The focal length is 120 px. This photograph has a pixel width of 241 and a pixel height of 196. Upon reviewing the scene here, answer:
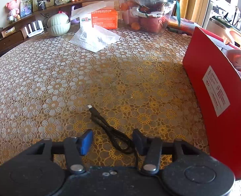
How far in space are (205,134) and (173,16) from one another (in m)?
0.53

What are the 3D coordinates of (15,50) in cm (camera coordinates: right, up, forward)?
(-41.4, 19.8, 33.0)

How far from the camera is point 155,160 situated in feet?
0.21

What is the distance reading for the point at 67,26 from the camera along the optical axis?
336 mm

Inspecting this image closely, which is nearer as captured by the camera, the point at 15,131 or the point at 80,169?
the point at 80,169

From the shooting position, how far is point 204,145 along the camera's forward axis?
15.0 cm

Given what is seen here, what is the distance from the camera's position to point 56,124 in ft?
0.54

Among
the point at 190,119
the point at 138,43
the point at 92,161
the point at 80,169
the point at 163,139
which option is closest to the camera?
the point at 80,169

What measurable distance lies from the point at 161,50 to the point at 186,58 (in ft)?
0.27

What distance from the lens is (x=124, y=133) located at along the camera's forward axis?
16.3cm

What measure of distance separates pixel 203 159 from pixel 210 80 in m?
0.15

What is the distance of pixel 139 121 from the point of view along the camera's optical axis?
6.90 inches

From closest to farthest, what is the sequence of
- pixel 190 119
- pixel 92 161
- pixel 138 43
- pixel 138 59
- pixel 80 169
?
pixel 80 169 → pixel 92 161 → pixel 190 119 → pixel 138 59 → pixel 138 43

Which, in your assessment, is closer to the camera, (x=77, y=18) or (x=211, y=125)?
(x=211, y=125)

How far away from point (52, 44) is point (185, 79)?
1.245 feet

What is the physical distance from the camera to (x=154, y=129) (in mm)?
167

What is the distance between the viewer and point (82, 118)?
0.17 meters

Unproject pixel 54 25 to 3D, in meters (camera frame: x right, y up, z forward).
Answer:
(-0.210, 0.239, 0.307)

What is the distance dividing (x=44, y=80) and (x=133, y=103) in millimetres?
186

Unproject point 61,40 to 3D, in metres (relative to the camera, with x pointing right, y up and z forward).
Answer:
(-0.185, 0.189, 0.336)

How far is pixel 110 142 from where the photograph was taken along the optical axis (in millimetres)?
154

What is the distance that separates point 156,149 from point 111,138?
87 millimetres
